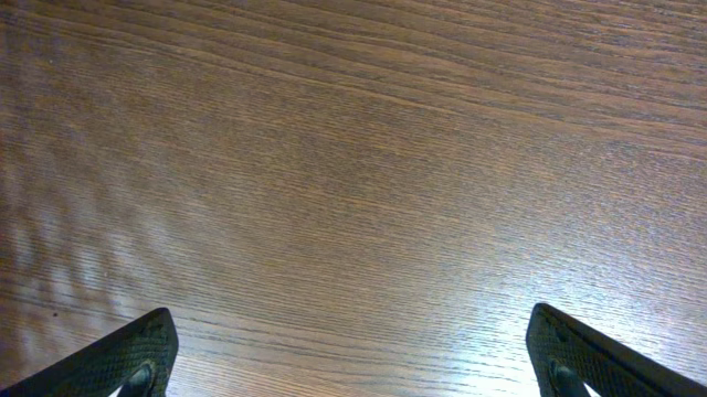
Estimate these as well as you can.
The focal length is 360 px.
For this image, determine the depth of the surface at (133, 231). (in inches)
8
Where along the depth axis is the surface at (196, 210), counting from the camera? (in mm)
199
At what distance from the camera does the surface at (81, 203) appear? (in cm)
20
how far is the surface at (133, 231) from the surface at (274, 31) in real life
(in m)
0.14
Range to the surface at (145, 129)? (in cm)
19
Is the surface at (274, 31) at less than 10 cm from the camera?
no
